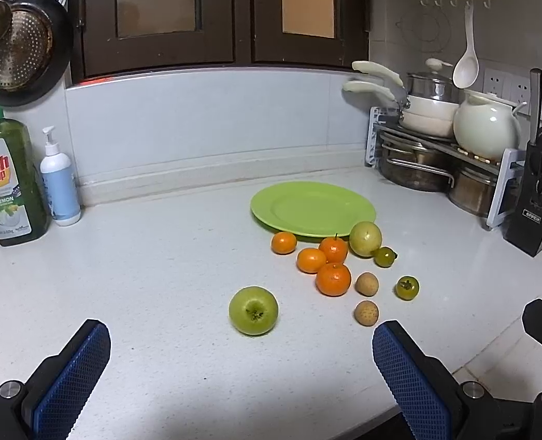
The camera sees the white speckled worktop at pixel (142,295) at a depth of 36 cm.
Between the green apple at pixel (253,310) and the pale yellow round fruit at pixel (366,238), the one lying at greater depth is the pale yellow round fruit.
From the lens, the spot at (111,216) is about 54 cm away.
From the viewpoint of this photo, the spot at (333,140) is 80 cm away.
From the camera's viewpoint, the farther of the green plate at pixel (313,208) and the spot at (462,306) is the green plate at pixel (313,208).
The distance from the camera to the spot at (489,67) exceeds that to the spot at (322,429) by 39 cm.
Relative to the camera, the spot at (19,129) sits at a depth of 39 cm.
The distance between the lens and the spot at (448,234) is 52 cm.
